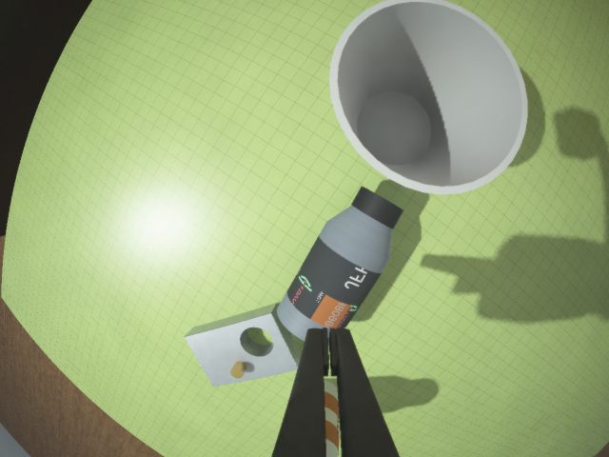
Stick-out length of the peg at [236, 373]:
0.9 centimeters
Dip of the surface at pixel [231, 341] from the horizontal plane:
0 degrees
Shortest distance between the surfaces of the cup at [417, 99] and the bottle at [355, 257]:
1.4 centimeters
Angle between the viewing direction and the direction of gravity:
11 degrees
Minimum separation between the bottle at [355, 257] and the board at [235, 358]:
0.9 centimeters
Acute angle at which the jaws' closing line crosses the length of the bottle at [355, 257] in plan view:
63 degrees
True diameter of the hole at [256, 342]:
2.6 centimeters
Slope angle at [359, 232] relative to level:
31 degrees
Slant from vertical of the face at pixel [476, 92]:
8 degrees
